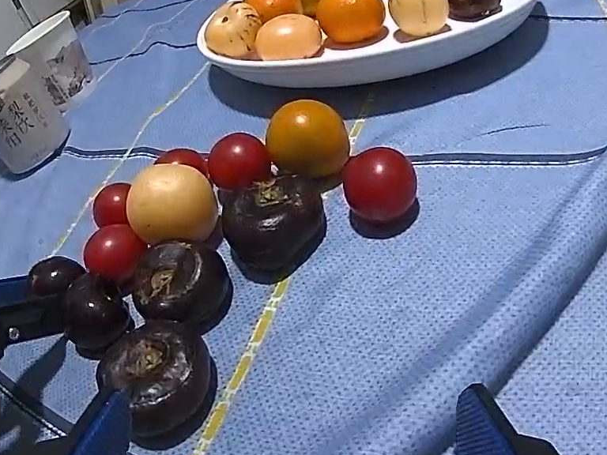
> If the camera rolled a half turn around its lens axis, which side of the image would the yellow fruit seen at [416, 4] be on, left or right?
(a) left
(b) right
a
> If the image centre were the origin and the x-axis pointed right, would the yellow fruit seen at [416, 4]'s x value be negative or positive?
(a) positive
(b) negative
a
